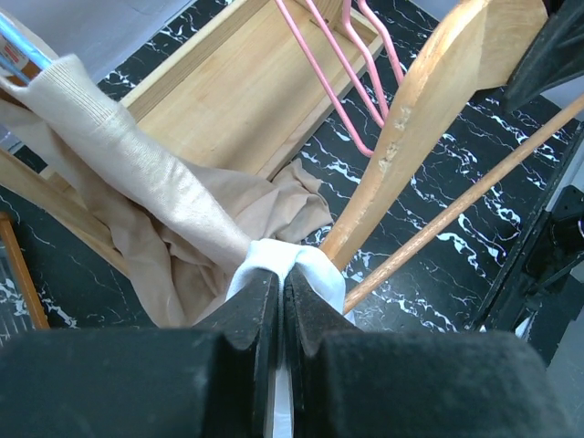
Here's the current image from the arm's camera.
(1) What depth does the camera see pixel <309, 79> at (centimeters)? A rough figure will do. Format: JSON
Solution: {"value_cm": 62}
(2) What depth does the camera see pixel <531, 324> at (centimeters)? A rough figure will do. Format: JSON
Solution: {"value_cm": 56}
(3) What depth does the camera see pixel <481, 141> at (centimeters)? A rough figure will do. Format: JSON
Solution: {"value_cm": 64}
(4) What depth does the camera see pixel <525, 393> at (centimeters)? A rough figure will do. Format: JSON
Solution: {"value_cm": 3}
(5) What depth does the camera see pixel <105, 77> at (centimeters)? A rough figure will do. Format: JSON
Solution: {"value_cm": 57}
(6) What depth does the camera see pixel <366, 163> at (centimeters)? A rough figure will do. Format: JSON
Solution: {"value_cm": 60}
